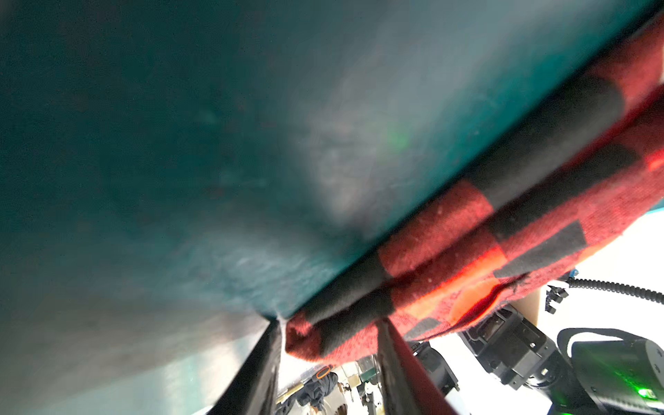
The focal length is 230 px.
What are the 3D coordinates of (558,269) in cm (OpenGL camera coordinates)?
(11.5, -3.2, -11.6)

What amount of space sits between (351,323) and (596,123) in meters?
0.090

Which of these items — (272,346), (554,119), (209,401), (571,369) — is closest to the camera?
(554,119)

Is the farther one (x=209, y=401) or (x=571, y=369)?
(x=571, y=369)

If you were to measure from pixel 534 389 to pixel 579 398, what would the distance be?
1.48 inches

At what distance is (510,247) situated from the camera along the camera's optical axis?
0.072 meters

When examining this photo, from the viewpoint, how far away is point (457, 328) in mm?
143

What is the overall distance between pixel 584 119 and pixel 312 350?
0.364 feet

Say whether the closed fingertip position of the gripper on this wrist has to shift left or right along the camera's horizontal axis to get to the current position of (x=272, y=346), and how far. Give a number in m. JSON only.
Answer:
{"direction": "left", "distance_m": 0.019}

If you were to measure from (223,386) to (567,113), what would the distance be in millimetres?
203

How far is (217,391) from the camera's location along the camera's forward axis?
6.16 inches

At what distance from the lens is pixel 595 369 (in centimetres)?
24.4

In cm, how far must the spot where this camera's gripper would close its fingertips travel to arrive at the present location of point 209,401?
14.5

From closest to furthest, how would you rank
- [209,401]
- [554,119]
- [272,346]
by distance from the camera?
[554,119]
[272,346]
[209,401]

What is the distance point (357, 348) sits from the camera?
0.106m

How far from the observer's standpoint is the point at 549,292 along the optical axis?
26.7cm

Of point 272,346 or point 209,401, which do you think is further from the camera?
point 209,401

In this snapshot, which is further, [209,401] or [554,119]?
[209,401]

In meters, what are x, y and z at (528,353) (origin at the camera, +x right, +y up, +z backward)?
(0.209, -0.150, -0.244)

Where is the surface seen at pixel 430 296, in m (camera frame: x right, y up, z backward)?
(0.037, -0.032, -0.084)

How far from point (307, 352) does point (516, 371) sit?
28.0 centimetres

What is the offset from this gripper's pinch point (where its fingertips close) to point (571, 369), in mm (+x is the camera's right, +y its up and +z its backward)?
(275, -127, -169)

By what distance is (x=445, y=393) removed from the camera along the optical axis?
439mm

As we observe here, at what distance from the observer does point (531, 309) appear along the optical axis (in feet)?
0.873

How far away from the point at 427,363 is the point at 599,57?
56.0cm

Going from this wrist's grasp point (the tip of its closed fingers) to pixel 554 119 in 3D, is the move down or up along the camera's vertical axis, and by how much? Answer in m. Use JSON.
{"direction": "up", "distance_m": 0.069}

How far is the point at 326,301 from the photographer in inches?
3.63
